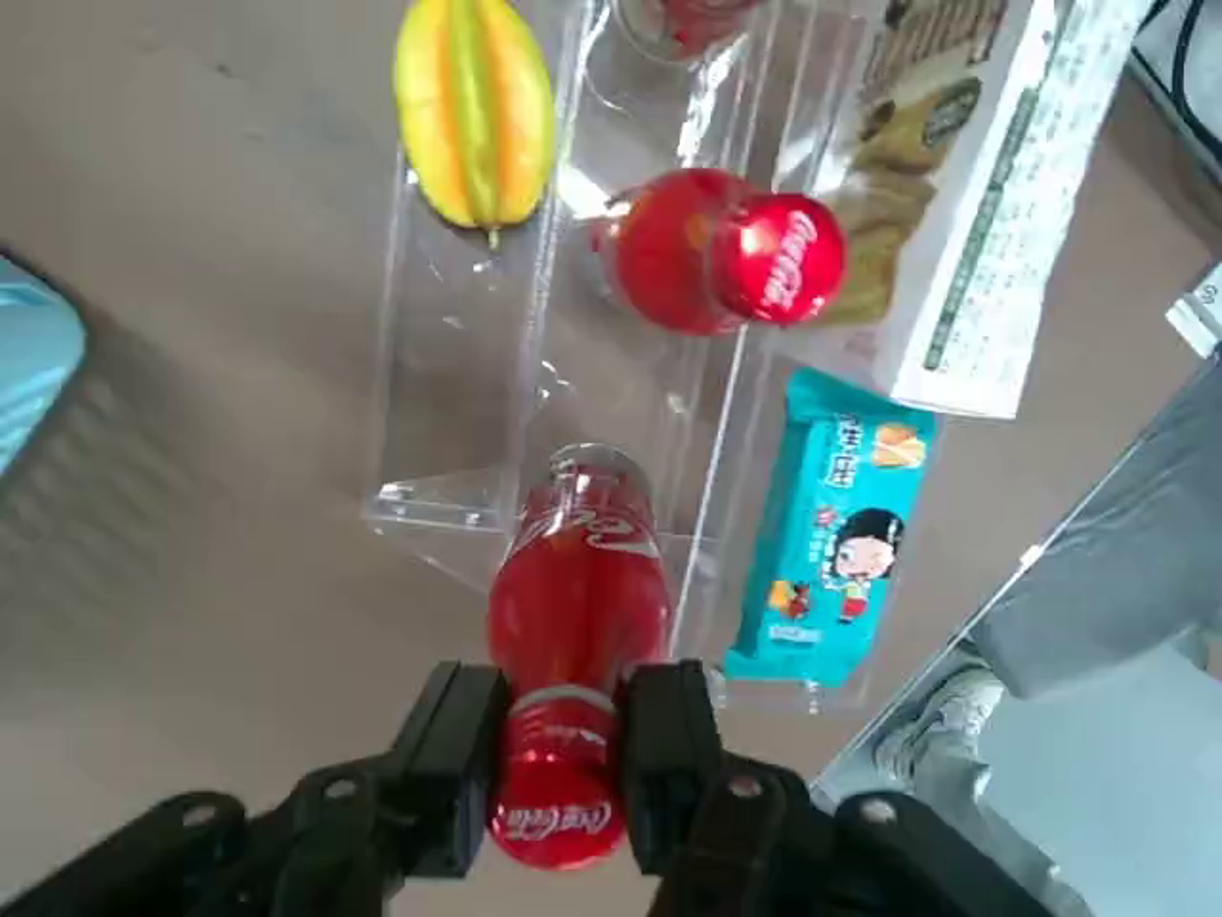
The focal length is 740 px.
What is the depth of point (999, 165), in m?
0.17
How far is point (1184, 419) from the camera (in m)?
1.00
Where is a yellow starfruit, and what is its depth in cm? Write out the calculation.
Position in the image: (472, 113)
Opposite edges: (400, 122), (556, 122)
Size in pixels = 556 − 400 = 156 px
Physical size ≈ 7.0 cm
Depth = focal length × physical size ÷ size in pixels = 740 × 7.0 ÷ 156 = 33.2 cm
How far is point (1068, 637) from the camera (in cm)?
107.6
